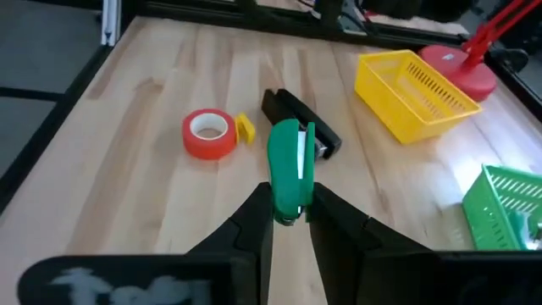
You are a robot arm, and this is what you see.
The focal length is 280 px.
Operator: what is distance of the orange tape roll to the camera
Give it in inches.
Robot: 12.0
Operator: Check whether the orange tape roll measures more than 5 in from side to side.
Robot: No.
